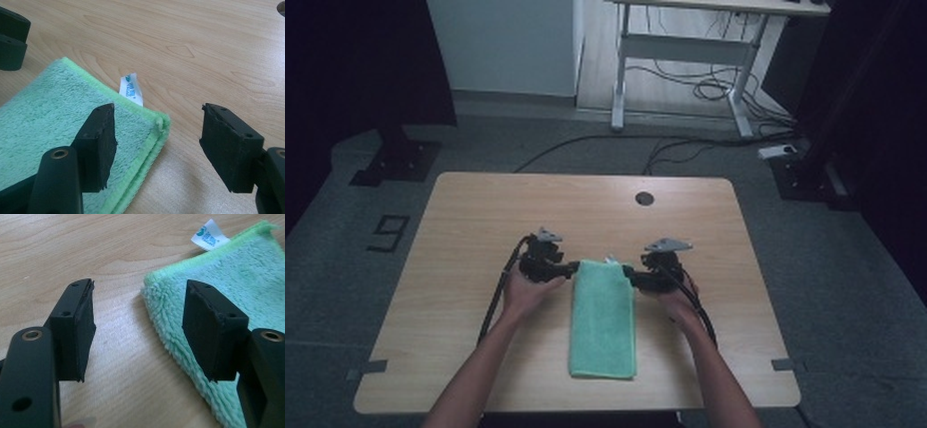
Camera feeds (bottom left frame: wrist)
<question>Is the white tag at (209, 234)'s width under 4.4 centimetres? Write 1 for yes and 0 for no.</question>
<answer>1</answer>
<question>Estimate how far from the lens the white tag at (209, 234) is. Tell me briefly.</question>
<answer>Somewhere near 16.5 centimetres.</answer>
